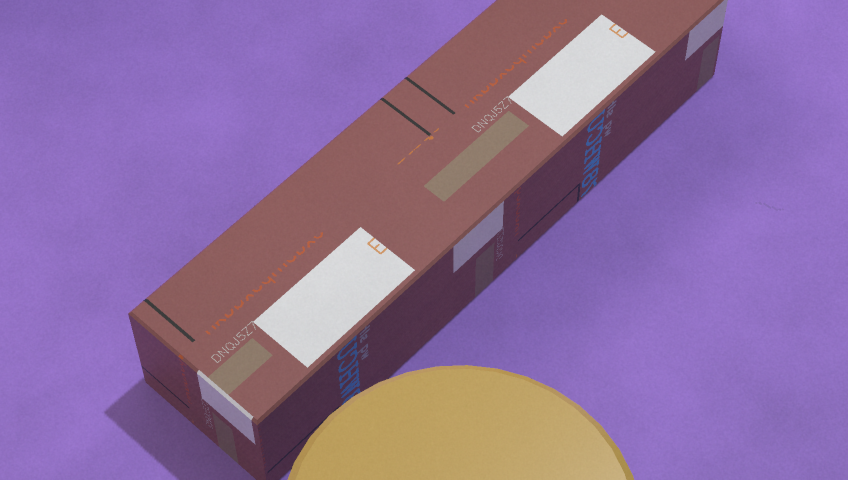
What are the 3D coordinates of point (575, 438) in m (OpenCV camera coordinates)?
(0.032, 0.041, 0.425)

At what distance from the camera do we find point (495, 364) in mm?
563

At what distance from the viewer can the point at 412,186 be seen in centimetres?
54.9

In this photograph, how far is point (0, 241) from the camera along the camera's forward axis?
58.7 cm

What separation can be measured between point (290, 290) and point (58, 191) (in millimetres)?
100

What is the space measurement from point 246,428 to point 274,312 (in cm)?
3.1

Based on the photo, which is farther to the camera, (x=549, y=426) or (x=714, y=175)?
(x=714, y=175)

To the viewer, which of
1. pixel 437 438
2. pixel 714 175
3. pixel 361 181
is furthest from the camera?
pixel 714 175

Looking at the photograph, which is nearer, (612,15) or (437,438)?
(437,438)

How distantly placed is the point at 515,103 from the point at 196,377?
0.389 ft

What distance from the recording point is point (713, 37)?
23.47 inches

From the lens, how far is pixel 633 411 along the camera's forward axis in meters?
0.555

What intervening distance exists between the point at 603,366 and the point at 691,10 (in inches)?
4.16

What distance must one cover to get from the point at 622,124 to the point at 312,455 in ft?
0.636

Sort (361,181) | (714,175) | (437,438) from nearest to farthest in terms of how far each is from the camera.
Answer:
(437,438) < (361,181) < (714,175)

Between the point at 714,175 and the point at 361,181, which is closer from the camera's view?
the point at 361,181

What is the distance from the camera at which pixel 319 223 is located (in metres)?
0.543

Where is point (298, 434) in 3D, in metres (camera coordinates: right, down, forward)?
(-0.033, 0.051, 0.535)

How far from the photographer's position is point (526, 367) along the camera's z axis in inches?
22.16

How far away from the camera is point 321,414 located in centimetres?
53.9

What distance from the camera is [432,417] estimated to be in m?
0.428

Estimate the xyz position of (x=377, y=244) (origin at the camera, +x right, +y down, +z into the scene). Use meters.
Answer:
(-0.012, 0.001, 0.539)

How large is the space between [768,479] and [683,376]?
38 mm
